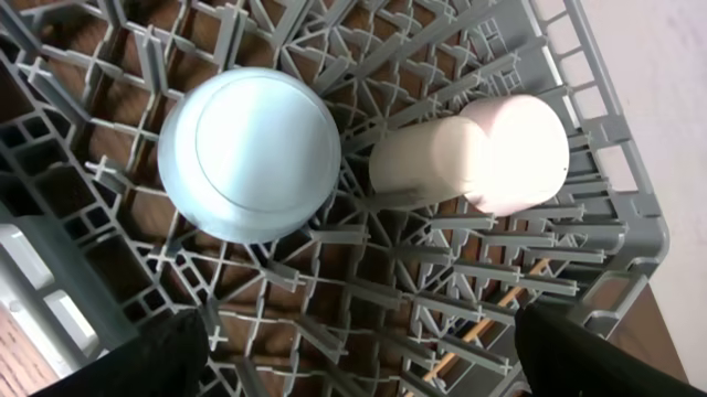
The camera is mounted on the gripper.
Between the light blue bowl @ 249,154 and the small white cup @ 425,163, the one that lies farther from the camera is the small white cup.
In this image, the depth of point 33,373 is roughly 22.9 cm.
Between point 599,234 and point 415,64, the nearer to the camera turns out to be point 415,64.
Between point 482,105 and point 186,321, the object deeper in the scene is point 482,105.
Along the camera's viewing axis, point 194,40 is 28.7 cm out.
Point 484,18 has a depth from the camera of 38.7 cm.
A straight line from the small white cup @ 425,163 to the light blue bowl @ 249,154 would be 12.8 cm long.
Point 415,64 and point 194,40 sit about 20.3 cm from each other.
